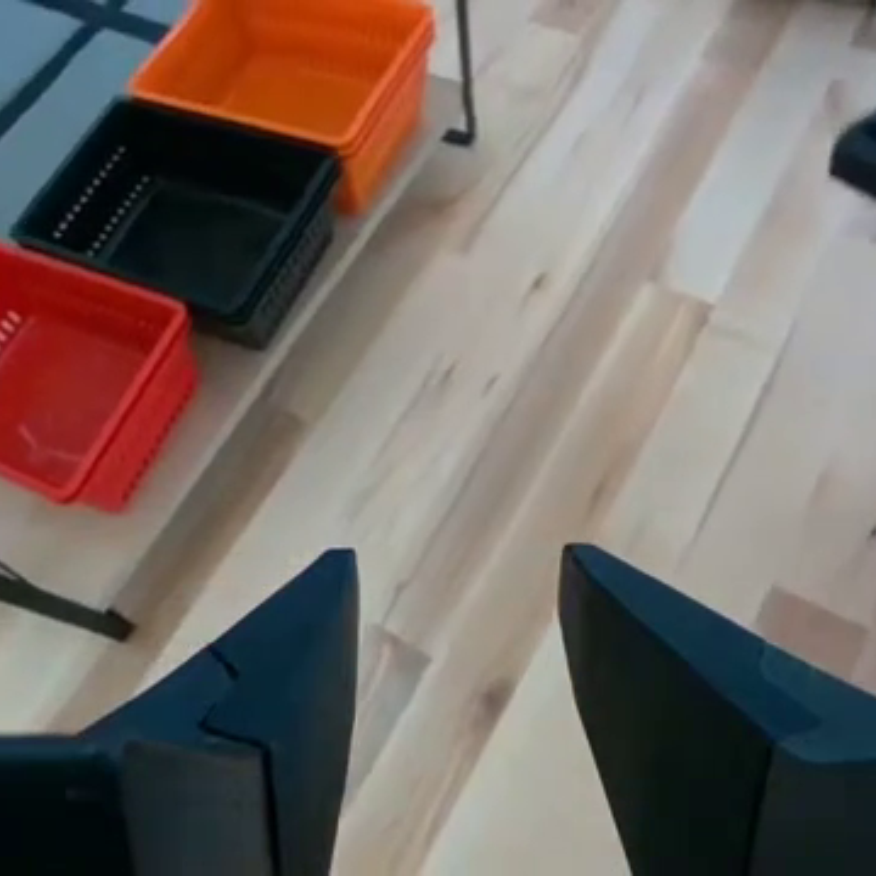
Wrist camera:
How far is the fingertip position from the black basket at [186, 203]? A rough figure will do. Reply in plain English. Straight-line range from the fingertips to the black basket at [186, 203]: 44 cm.
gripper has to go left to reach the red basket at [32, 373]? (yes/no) Yes
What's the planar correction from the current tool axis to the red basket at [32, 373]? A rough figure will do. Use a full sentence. Aligning the claw with the red basket at [32, 373] in the gripper frame takes 22 cm left and 6 cm down.
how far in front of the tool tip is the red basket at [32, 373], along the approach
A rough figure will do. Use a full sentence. Only counting the approach direction, the red basket at [32, 373] is forward of the fingertip plane by 35 cm.
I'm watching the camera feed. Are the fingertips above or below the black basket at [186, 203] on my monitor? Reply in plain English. In the shot, the fingertips are below the black basket at [186, 203].
